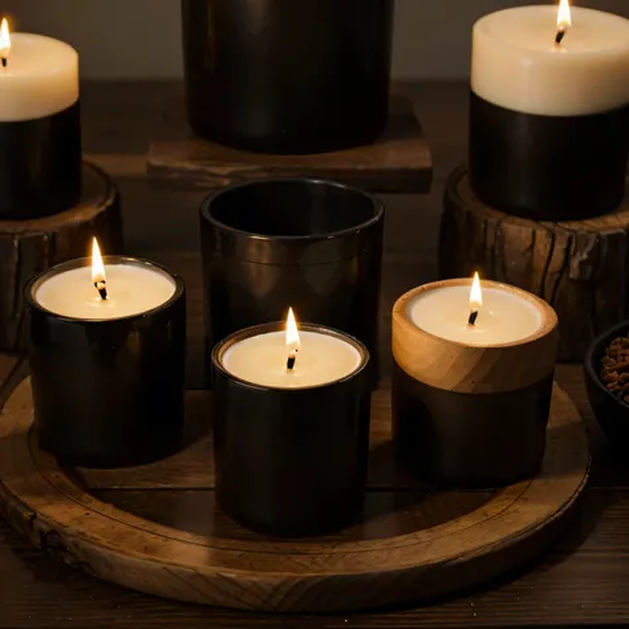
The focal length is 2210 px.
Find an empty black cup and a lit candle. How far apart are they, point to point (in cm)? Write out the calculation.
Empty black cup: pixel (292, 258), depth ≈ 111.7 cm
Lit candle: pixel (108, 360), depth ≈ 108.2 cm
Gap across the image ≈ 10.3 cm
Depth gap = 111.7 − 108.2 = 3.5 cm
Distance = √(gap across the image² + depth gap²) = √(10.3² + 3.5²) = 10.9 cm
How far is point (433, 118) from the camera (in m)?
1.534
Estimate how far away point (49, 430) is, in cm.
110.7
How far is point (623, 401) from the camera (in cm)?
110.6
